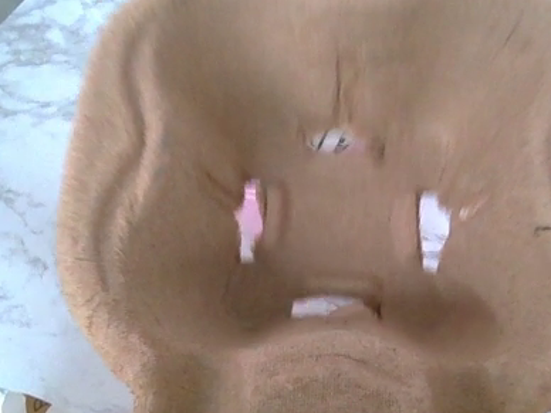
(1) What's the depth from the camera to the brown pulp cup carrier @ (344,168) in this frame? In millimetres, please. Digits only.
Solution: 140
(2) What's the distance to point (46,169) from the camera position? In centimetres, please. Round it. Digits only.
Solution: 59
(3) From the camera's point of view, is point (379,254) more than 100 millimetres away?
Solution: Yes.
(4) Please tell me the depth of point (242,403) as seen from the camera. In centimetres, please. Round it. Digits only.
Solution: 9
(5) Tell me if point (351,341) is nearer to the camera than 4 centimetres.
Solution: No.
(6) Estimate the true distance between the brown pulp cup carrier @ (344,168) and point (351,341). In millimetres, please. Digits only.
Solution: 58
